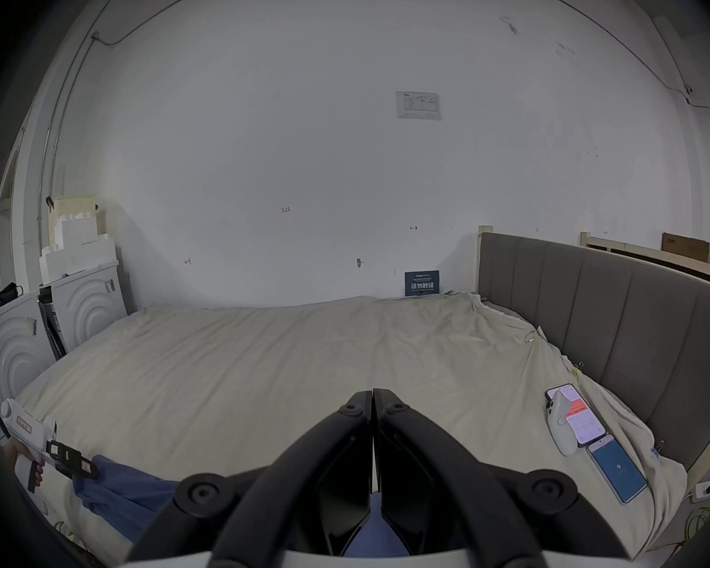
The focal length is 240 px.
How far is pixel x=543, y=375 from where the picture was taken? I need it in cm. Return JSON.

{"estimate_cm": 42.8}

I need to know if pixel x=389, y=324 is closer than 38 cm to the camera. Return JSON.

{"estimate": false}

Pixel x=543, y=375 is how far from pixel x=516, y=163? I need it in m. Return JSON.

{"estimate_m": 1.138}

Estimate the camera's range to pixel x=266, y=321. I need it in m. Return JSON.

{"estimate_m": 0.973}

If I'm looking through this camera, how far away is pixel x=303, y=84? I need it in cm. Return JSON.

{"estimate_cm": 95.6}

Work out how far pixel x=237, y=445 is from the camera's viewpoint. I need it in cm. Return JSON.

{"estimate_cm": 36.3}

